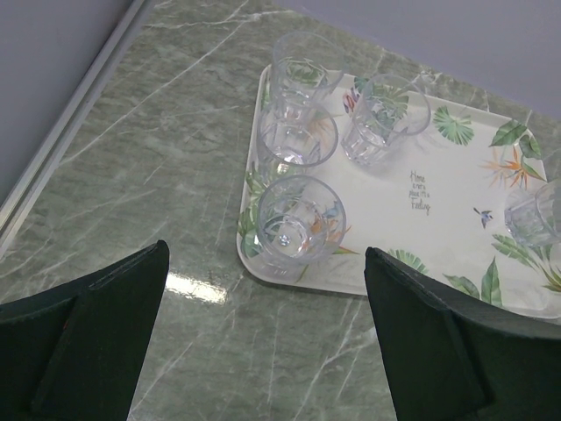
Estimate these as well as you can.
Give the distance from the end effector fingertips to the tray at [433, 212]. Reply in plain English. 14.6 in away.
